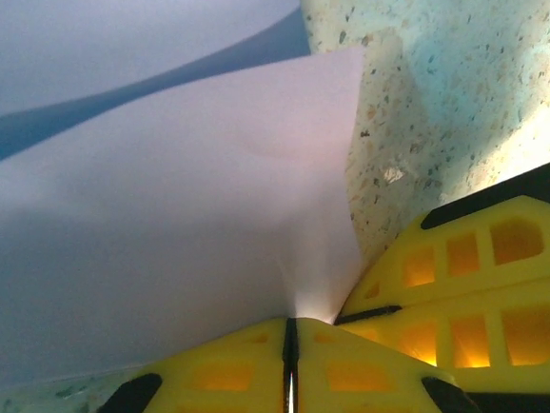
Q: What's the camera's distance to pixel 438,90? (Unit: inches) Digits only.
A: 3.7
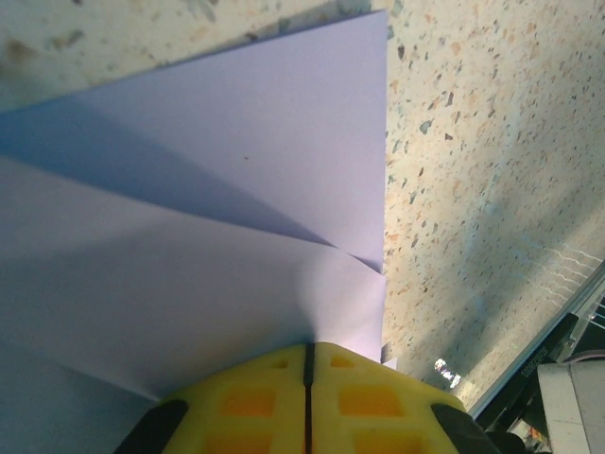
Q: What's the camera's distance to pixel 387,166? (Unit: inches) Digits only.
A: 3.3
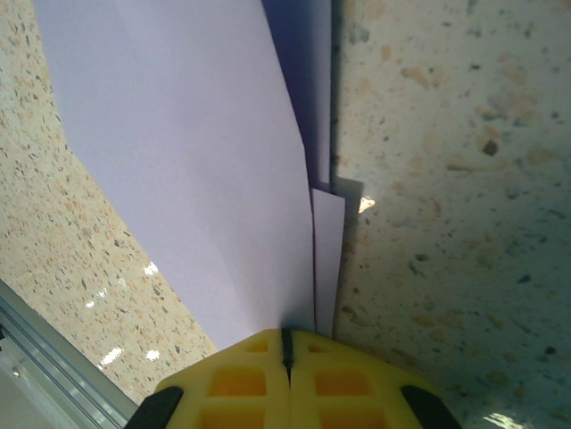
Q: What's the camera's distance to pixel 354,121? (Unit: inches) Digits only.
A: 2.4
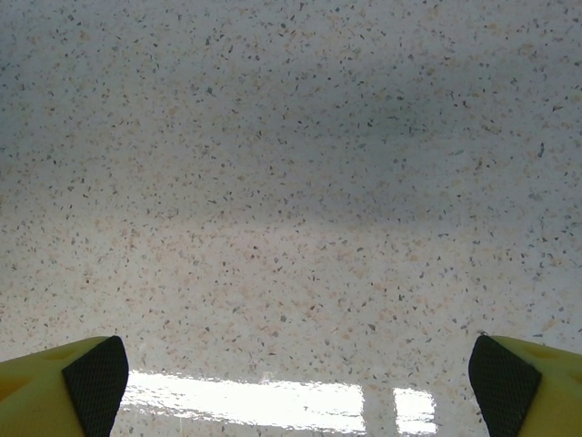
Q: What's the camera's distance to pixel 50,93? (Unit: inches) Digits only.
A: 9.2
